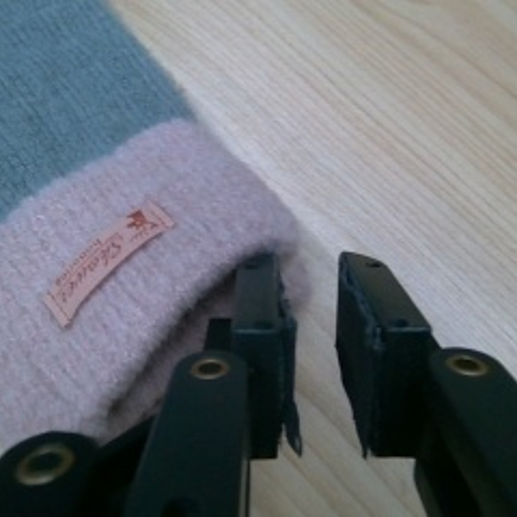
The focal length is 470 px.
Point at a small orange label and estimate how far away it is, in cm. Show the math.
Position in the image: (147, 222)
Endpoints: (52, 310), (158, 209)
Size in pixels = sqrt((158 - 52)^2 + (310 - 209)^2) = 146 px
Physical size ≈ 3.1 cm
Depth = focal length * physical size / size in pixels = 470 * 3.1 / 146 = 10.0 cm
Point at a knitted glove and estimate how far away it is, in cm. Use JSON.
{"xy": [20, 143], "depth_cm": 14.0}
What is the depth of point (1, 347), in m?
0.097
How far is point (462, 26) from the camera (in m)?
0.179
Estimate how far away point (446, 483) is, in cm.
6.5
